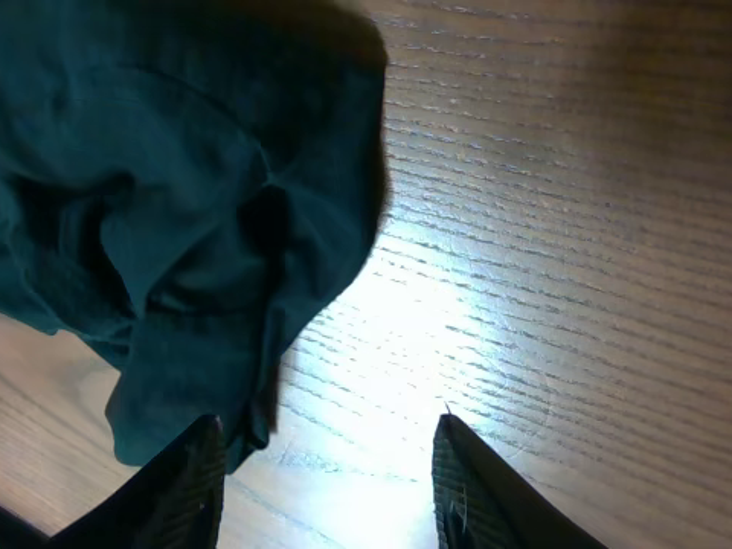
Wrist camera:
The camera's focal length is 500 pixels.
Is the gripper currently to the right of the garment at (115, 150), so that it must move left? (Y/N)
Y

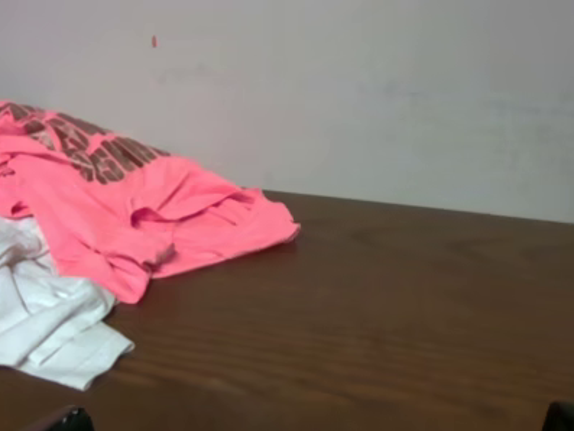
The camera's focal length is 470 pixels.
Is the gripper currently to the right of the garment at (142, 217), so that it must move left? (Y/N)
Y

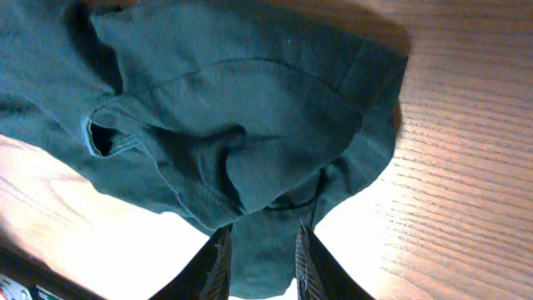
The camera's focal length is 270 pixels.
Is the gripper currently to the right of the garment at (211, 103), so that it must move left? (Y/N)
Y

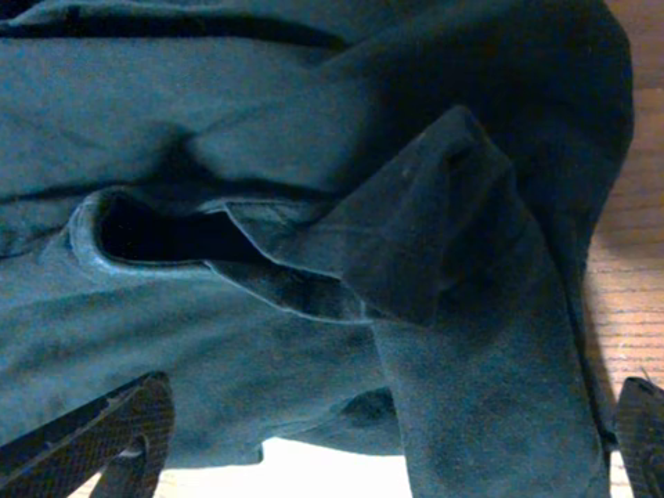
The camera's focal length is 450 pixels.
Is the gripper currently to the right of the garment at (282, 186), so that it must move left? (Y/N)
Y

